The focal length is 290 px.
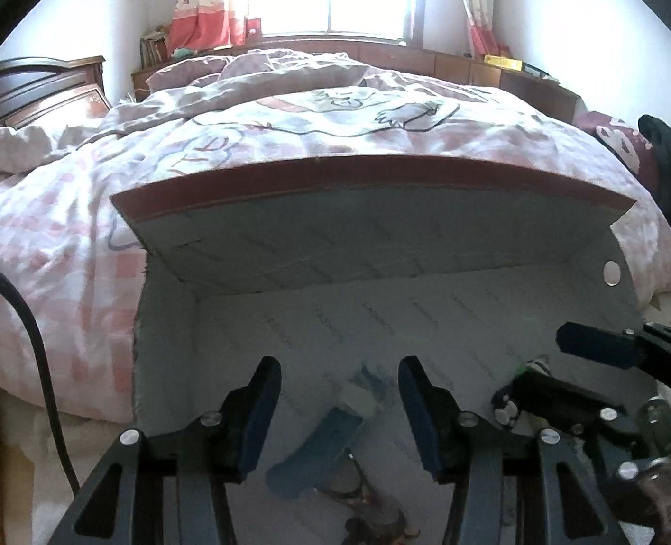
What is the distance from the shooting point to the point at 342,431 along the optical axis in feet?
0.377

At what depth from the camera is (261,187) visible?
0.090 m

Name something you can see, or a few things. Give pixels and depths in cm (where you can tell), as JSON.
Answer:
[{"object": "blue keychain toy", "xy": [317, 453], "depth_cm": 10.9}, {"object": "pink checked quilt", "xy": [284, 126], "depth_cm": 23.0}, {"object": "black cable", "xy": [42, 362]}, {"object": "red-edged lid", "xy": [370, 177], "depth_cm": 9.4}]

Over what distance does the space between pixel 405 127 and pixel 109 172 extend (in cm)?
29.0

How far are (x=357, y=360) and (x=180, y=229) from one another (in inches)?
4.08

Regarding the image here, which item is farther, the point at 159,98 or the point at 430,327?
the point at 159,98

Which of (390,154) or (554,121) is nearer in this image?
(390,154)

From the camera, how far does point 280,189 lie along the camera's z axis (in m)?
0.092

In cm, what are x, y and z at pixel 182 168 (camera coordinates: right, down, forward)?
(-11.5, -8.0, 18.8)

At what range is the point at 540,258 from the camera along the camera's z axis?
0.170 metres

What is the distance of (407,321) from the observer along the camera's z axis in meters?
0.155

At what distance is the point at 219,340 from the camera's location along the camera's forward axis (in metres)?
0.143

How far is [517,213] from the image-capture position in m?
0.121

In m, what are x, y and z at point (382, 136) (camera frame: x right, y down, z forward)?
(0.040, -0.116, 0.226)

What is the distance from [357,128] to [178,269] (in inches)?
7.74

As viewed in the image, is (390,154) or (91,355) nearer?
(390,154)

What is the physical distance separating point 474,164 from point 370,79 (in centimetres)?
82.5

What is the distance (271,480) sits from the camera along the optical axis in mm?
99
